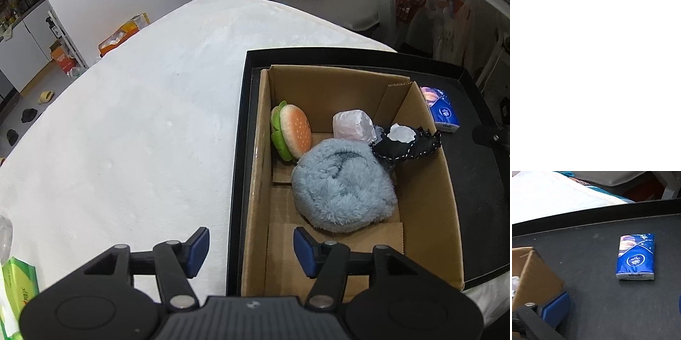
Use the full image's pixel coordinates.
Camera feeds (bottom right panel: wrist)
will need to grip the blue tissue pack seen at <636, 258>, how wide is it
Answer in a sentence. I'd say 2.0 in.
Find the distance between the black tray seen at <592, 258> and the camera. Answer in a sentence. It's 12.0 in away.
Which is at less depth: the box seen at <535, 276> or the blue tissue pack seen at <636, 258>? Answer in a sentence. I'd say the box.
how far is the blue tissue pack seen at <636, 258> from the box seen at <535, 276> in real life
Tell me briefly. ~5.2 in
